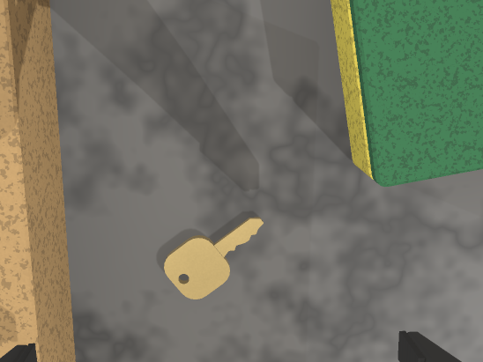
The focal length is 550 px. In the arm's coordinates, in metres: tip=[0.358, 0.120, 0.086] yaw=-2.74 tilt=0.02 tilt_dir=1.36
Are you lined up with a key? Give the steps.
Key: pixel (206, 260)
Spot straight below the gripper: (216, 285)
Gap right in the image ≈ -0.003 m
Gap up in the image ≈ 0.011 m
Image right, in the arm's axes = (cos(yaw), sin(yaw)) = (cos(-2.74), sin(-2.74)) = (-0.920, -0.391)
Image up, in the arm's axes = (-sin(yaw), cos(yaw)) = (0.391, -0.920)
Move = gap right × image right + gap up × image up = -0.003 × (-0.920, -0.391) + 0.011 × (0.391, -0.920) = (0.007, -0.009) m
Target = tip + move = (0.358, 0.120) + (0.007, -0.009) = (0.365, 0.111) m
Distance to move = √(0.007² + (-0.009)²) = 0.011 m
Lined up (within 0.02 m)? 0.011 < 0.02, so yes
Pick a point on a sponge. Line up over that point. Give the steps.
Sponge: pixel (459, 71)
Spot straight below the gripper: (216, 285)
Gap right in the image ≈ 0.071 m
Gap up in the image ≈ 0.077 m
Image right, in the arm's axes = (cos(yaw), sin(yaw)) = (cos(-2.74), sin(-2.74)) = (-0.920, -0.391)
Image up, in the arm's axes = (-sin(yaw), cos(yaw)) = (0.391, -0.920)
Move = gap right × image right + gap up × image up = 0.071 × (-0.920, -0.391) + 0.077 × (0.391, -0.920) = (-0.035, -0.099) m
Target = tip + move = (0.358, 0.120) + (-0.035, -0.099) = (0.323, 0.021) m
Distance to move = √((-0.035)² + (-0.099)²) = 0.105 m
Already lined up (within 0.02 m)? 0.105 ≥ 0.02, so no
